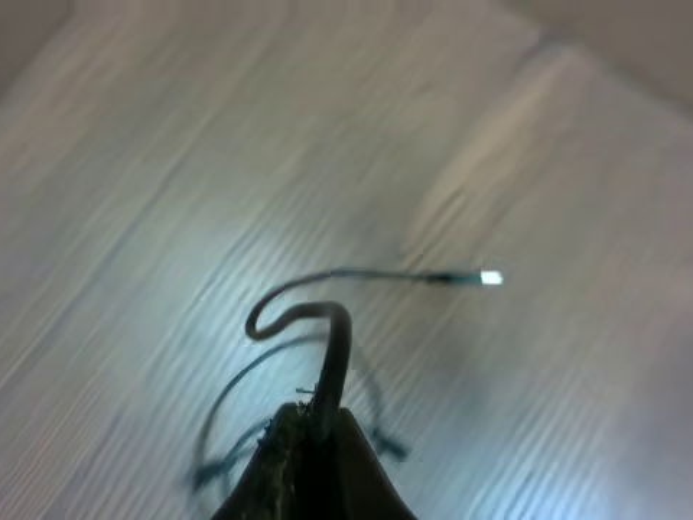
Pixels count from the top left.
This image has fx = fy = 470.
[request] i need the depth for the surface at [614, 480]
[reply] The surface at [614, 480] sits about 394 mm away.
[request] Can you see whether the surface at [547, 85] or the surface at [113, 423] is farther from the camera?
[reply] I think the surface at [547, 85].
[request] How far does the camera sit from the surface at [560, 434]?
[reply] 397 mm or so.
